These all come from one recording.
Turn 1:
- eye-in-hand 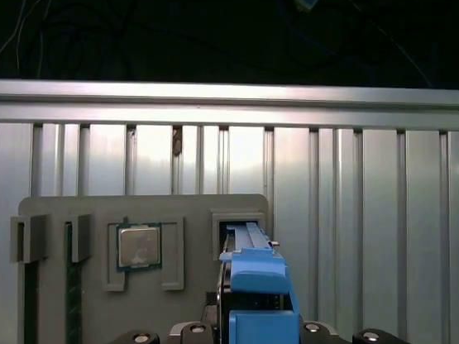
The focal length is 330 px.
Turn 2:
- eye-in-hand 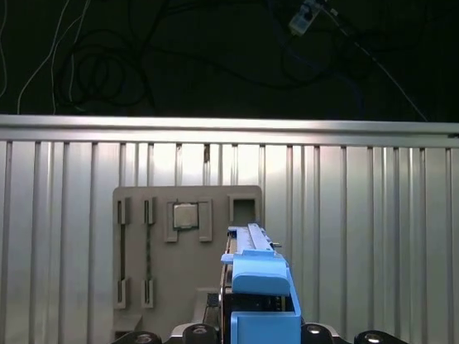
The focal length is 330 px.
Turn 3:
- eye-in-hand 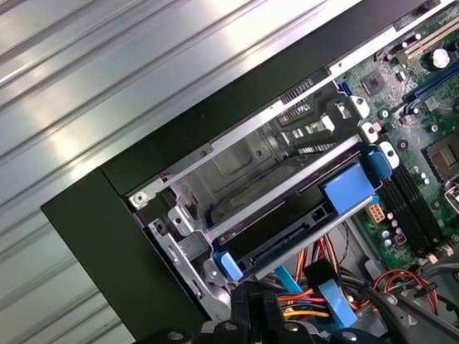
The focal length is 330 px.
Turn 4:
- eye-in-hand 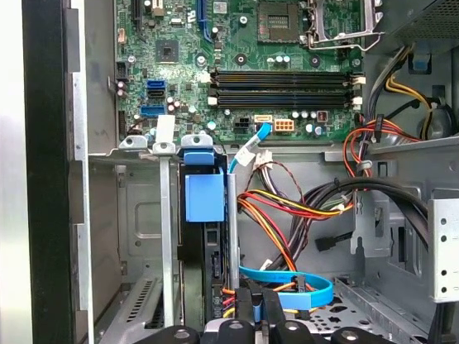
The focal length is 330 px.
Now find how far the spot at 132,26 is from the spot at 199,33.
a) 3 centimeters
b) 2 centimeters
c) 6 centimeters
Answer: c
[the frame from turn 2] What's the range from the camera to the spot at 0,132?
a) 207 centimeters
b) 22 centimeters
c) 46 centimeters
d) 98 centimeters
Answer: c
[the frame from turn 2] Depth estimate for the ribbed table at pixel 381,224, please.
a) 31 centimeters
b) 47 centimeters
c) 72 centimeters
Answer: b
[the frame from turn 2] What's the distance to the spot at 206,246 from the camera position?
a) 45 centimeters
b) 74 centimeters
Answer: a
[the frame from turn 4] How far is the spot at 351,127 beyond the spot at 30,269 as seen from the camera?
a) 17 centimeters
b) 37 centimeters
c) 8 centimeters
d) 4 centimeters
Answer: a
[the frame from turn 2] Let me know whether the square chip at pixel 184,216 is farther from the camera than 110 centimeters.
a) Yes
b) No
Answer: b
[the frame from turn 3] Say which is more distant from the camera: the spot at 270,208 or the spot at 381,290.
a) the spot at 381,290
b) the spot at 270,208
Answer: a
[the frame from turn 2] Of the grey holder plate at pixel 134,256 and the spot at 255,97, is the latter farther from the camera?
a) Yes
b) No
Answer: a
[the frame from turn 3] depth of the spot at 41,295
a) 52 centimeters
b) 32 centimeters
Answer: b
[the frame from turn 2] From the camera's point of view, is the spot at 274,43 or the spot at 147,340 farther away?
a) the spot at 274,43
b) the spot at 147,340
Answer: a
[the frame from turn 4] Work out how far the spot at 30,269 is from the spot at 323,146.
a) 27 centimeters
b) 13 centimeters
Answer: a
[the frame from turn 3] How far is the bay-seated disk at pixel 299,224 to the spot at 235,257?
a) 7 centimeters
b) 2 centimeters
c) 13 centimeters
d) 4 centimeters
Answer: d
